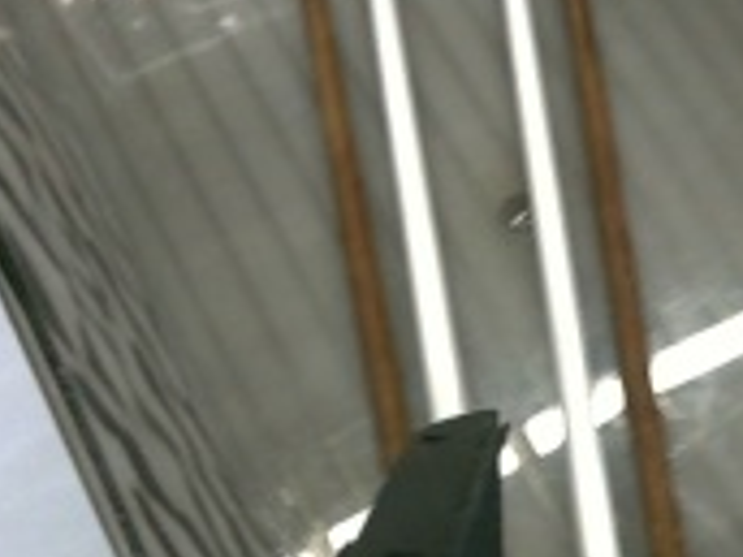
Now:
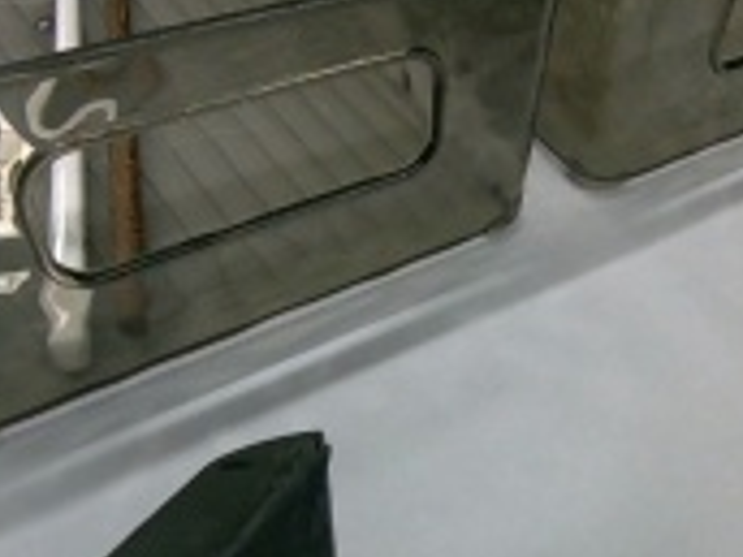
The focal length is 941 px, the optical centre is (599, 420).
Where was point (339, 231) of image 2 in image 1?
out of view
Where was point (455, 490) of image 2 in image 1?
out of view
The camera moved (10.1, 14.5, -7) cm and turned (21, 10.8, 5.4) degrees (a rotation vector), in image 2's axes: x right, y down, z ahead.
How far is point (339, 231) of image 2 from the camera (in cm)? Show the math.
In image 1: out of view, so can't triangulate
Depth by eye ~ 21.0 cm
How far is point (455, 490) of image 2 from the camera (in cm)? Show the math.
In image 1: out of view, so can't triangulate
Depth by eye ~ 20.1 cm
